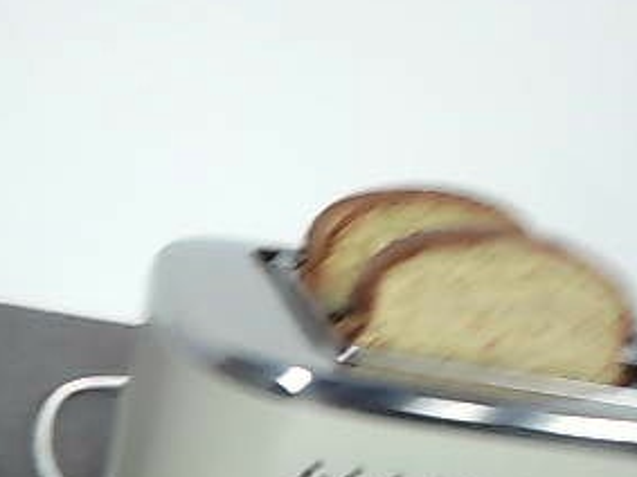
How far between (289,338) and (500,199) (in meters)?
0.572

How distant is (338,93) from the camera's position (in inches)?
32.49

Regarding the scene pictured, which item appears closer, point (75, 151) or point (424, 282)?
point (424, 282)

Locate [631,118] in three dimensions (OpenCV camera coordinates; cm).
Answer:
(25.1, -9.5, 88.9)

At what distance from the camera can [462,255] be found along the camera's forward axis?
0.355 meters

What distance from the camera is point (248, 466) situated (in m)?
0.321

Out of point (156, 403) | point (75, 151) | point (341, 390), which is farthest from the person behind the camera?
point (75, 151)

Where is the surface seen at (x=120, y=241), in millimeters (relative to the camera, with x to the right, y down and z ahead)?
(-159, 2, 816)

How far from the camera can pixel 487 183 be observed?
2.887 ft

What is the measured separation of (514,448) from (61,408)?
388mm

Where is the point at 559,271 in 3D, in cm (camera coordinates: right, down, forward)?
(8.2, 1.2, 36.6)

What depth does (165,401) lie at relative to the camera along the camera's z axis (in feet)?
1.116

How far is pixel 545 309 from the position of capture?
0.367m

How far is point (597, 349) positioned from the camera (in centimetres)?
37.5

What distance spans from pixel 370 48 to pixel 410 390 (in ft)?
1.739

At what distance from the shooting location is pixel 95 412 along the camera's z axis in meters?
0.654

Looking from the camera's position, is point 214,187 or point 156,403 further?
point 214,187

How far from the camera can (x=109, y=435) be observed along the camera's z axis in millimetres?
628

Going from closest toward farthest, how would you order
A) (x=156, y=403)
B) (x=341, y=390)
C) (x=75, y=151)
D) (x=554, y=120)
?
1. (x=341, y=390)
2. (x=156, y=403)
3. (x=75, y=151)
4. (x=554, y=120)

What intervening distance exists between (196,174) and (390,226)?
1.374 ft

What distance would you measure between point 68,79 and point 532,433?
0.534 m

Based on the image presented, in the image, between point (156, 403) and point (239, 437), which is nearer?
point (239, 437)

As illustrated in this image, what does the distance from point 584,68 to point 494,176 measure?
10.6cm
